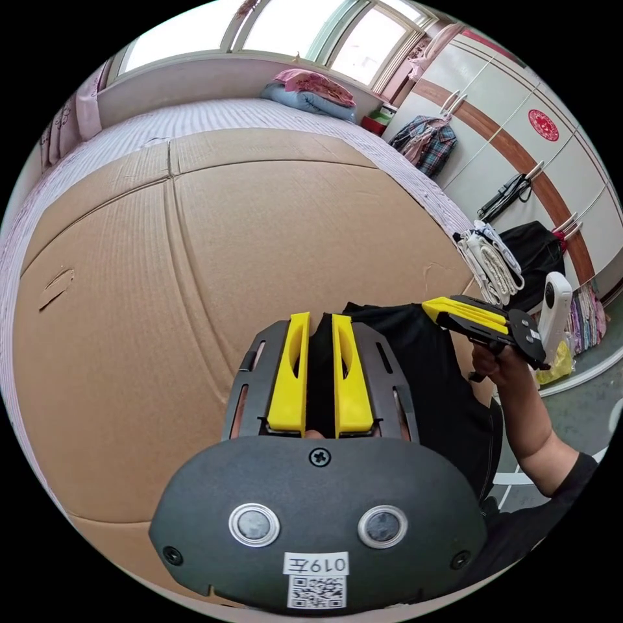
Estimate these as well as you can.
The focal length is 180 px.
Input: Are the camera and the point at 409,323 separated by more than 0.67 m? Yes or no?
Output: No.
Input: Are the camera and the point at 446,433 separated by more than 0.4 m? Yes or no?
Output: No.
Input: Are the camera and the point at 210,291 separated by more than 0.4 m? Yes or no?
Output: No.
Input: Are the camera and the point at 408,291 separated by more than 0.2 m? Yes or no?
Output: Yes.
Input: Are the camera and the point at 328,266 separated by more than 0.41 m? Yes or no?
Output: No.
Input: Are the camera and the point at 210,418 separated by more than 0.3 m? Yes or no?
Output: No.
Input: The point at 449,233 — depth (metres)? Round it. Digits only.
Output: 0.68
